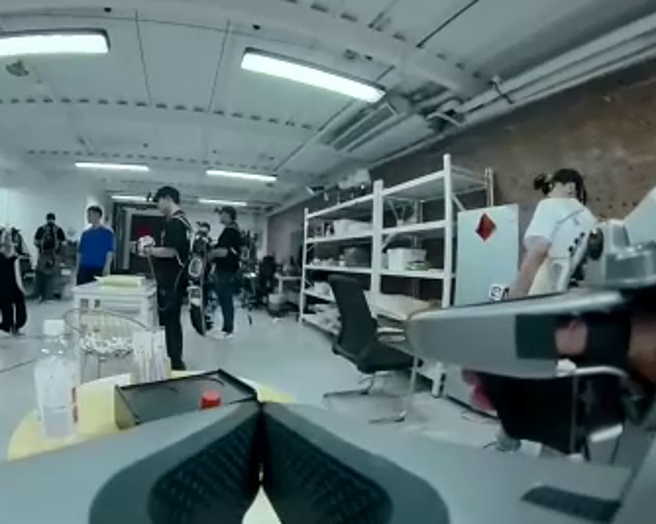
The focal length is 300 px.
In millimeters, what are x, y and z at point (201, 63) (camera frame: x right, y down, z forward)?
(-1111, -1893, 2298)

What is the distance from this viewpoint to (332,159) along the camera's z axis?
186.79 inches

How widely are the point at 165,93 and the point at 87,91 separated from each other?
3.058 feet

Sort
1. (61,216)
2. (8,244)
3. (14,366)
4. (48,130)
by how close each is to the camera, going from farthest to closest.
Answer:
(61,216), (48,130), (8,244), (14,366)

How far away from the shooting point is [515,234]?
1.977 metres

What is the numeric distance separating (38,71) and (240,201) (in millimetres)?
3611

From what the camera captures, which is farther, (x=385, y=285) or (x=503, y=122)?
(x=385, y=285)

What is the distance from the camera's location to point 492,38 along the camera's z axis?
2034mm

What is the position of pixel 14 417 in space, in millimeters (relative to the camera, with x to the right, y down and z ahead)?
(-1878, 1013, 1076)

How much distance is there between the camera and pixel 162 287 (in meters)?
2.102

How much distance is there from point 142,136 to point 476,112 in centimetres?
428.8

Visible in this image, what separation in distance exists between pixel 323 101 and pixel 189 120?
1.644 metres

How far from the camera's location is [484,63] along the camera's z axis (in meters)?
2.383

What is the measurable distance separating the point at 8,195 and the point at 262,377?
531.7 centimetres

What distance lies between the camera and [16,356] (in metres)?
1.739

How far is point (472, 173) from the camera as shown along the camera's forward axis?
2.596m

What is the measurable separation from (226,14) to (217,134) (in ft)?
7.963

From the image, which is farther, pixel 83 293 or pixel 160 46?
pixel 160 46

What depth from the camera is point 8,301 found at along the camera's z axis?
6.766 ft

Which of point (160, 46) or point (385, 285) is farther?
point (385, 285)

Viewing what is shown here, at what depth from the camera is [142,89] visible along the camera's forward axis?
8.325 feet

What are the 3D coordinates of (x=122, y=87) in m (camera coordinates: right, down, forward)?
(-2.123, -1.933, 2.416)

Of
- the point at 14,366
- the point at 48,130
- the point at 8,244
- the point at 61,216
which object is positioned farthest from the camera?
the point at 61,216
